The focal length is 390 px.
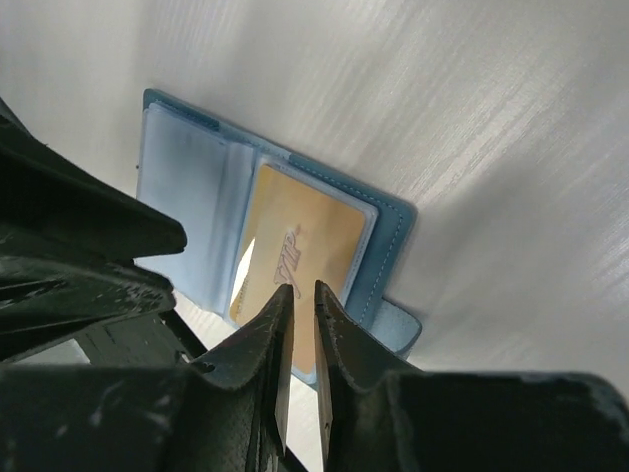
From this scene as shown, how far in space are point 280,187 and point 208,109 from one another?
0.189 feet

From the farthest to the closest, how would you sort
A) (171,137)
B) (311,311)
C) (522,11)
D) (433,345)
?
(171,137), (311,311), (433,345), (522,11)

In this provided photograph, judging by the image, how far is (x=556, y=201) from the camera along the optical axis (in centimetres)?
11.8

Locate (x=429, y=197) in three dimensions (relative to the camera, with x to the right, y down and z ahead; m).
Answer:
(0.041, -0.014, 0.139)

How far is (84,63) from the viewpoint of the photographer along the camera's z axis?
23.6 cm

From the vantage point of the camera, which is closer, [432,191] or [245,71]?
[432,191]

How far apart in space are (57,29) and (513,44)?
0.868 feet

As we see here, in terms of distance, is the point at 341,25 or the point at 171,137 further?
the point at 171,137

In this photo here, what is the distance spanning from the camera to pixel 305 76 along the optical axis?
0.155 meters

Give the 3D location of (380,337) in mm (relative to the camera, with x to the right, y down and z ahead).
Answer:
(27, 42, 161)

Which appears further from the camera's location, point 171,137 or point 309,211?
point 171,137

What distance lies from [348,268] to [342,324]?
0.060 meters

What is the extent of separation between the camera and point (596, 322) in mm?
120

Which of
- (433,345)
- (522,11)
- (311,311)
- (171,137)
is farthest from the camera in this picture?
(171,137)

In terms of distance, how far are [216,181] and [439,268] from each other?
4.35 inches

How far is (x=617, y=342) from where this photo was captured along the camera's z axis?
118mm

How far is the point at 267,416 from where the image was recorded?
68 millimetres

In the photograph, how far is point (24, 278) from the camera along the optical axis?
123 millimetres

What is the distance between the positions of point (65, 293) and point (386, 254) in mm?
114

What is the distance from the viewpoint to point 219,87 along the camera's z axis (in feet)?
0.595

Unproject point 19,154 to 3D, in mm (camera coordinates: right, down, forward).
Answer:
(-104, -29, 136)

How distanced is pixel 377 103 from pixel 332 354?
0.313ft

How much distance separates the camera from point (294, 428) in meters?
0.213
